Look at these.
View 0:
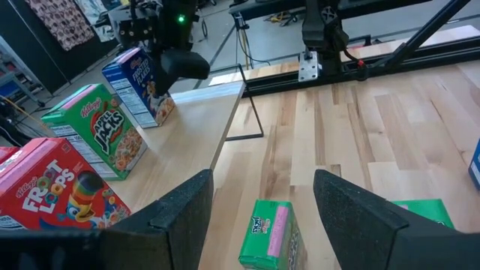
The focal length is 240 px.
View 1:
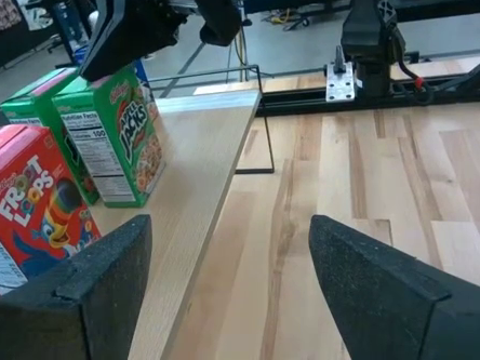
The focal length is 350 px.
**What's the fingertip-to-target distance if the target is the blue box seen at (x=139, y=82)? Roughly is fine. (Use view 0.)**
0.35 m

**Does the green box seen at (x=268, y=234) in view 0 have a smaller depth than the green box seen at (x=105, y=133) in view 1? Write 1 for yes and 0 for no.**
1

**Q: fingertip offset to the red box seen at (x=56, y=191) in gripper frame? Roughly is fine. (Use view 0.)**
0.17 m to the left, 0.06 m down, 0.08 m forward

